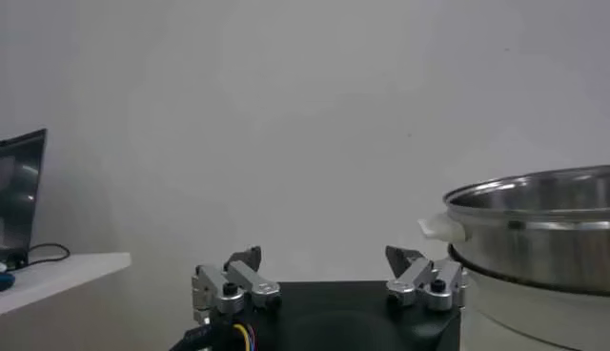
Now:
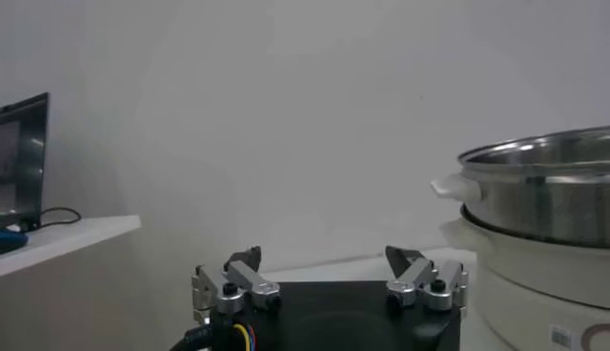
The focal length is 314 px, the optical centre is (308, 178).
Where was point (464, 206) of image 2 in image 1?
[451, 245]
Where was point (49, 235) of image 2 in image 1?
[37, 274]
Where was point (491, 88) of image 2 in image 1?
[475, 127]
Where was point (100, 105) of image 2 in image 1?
[96, 140]
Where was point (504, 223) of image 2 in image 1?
[489, 265]
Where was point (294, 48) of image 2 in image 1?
[287, 88]
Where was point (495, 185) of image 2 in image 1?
[478, 228]
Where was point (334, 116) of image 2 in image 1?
[325, 153]
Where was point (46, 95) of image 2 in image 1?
[43, 131]
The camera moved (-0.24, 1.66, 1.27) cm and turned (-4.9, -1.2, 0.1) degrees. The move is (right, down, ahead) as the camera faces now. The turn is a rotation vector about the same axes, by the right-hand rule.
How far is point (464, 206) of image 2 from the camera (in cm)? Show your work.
In image 1: (451, 245)
Lens distortion: small
With the camera's turn undone = (451, 245) rotated by (4.9, 1.2, -0.1) degrees = (457, 218)
Disparity in y = 218 - 206 = 12 px
Pixels from centre = 218 - 178 = 40 px
Depth = (focal length * move down - pixels from centre * move ahead) / disparity = (314 * 1.66 - 40 * 1.27) / 12 = (521.24 - 50.8) / 12 = 470.44 / 12 = 39.2 cm
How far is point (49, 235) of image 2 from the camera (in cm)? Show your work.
In image 1: (37, 274)
Lens distortion: small
With the camera's turn undone = (37, 274) rotated by (4.9, 1.2, -0.1) degrees = (54, 244)
Disparity in y = 244 - 235 = 9 px, too small to triangulate
Estimated depth ~ 45.6 cm
